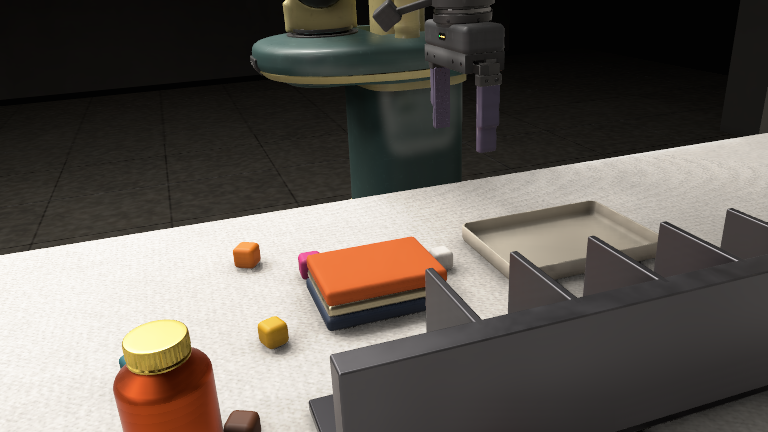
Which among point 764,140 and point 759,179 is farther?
point 764,140

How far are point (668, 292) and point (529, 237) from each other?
406 mm

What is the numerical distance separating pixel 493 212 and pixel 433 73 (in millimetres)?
288

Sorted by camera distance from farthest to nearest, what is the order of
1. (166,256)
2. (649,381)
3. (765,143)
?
(765,143) → (166,256) → (649,381)

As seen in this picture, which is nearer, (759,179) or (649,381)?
(649,381)

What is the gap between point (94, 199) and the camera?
335.3 cm

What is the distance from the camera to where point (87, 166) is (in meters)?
3.916

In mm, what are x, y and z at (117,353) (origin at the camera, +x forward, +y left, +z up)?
(670, 279, -144)

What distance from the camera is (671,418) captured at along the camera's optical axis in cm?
53.8

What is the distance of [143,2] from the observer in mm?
6185

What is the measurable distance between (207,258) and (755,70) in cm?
385.7

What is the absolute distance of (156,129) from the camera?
15.489ft

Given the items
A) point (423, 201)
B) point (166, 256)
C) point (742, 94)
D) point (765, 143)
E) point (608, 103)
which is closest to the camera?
point (166, 256)

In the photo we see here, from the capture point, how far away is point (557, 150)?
3810 millimetres

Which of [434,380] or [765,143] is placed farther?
[765,143]

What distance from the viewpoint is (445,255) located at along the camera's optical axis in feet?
2.627

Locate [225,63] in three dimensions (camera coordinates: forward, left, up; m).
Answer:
(6.628, 1.645, 1.582)

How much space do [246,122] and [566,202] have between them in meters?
4.076

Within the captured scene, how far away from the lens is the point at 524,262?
0.539 meters

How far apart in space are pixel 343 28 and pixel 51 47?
19.287 feet

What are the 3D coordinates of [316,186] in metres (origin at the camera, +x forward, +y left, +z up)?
(3.394, 0.359, 0.157)

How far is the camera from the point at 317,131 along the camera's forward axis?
4466mm

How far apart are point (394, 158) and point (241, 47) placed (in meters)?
5.810
